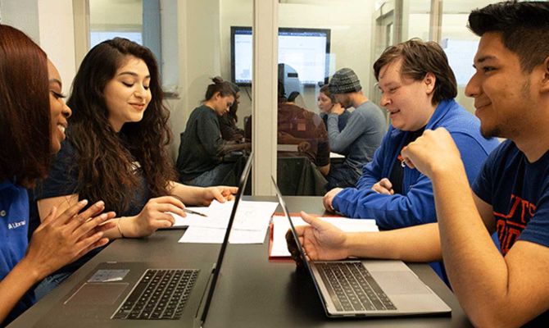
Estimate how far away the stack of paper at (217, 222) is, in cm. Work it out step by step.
Edge pixels: (178, 241), (278, 202)
True size ≈ 35.4 cm
Size in pixels = √((278 − 178)² + (241 − 202)²) = 107 px
Focal length ≈ 460 px
Distance = focal length × true size ÷ size in pixels = 460 × 35.4 ÷ 107 = 152.2 cm
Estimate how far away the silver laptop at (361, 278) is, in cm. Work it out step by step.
Edge pixels: (276, 196), (451, 312)
True size ≈ 44.2 cm
Size in pixels = √((451 − 276)² + (312 − 196)²) = 210 px
Distance = focal length × true size ÷ size in pixels = 460 × 44.2 ÷ 210 = 96.8 cm
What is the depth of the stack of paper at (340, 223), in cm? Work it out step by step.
Edge pixels: (270, 230), (378, 230)
True size ≈ 33.2 cm
Size in pixels = 378 − 270 = 108 px
Distance = focal length × true size ÷ size in pixels = 460 × 33.2 ÷ 108 = 141.4 cm
